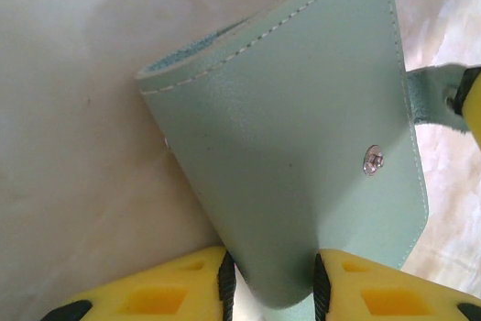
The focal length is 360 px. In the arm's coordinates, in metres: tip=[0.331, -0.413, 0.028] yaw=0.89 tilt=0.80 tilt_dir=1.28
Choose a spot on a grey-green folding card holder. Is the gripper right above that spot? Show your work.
Grey-green folding card holder: pixel (270, 109)
Spot straight below the gripper: (274, 265)
Error right in the picture ~ -0.008 m
Error up in the picture ~ 0.042 m
Picture right, in the arm's axes = (cos(yaw), sin(yaw)) = (cos(0.89), sin(0.89)) = (0.629, 0.777)
Picture up, in the arm's axes = (-sin(yaw), cos(yaw)) = (-0.777, 0.629)
Move = error right * picture right + error up * picture up = -0.008 * (0.629, 0.777) + 0.042 * (-0.777, 0.629) = (-0.038, 0.020) m
New position = tip + move = (0.331, -0.413) + (-0.038, 0.020) = (0.293, -0.393) m
Length of the move = sqrt((-0.038)**2 + 0.020**2) = 0.043 m
Lined up (within 0.02 m)? 0.043 >= 0.02, so no
